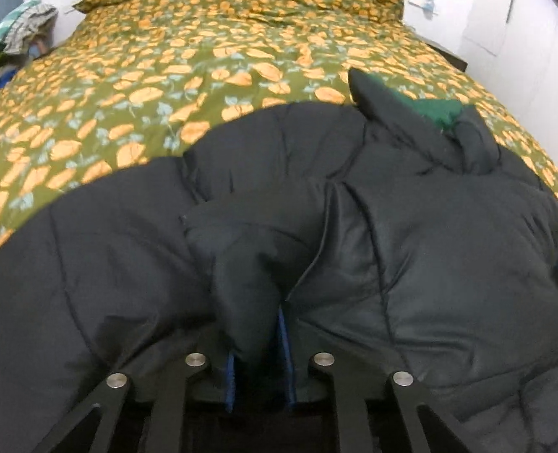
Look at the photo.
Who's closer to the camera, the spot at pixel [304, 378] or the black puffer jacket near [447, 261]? The spot at pixel [304, 378].
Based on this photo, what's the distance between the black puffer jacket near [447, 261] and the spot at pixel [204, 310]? 13.9 centimetres.
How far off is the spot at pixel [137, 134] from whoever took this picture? 21.0 centimetres.
